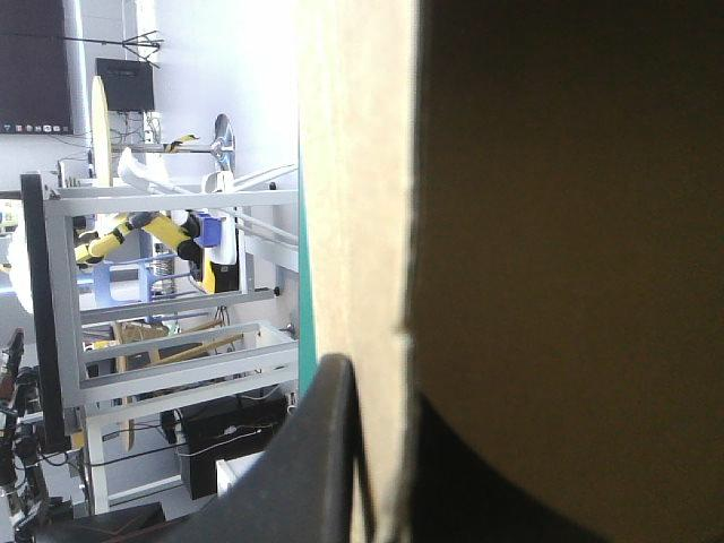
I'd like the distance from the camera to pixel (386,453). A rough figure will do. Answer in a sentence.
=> From the viewpoint of this photo, pixel (386,453) is 8 centimetres away.
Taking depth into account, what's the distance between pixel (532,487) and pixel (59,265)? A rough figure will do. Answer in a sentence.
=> Measured in 3D, the distance from pixel (532,487) to pixel (59,265) is 128 centimetres.
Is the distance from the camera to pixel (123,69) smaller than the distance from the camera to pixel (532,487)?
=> no
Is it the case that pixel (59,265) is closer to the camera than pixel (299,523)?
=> no
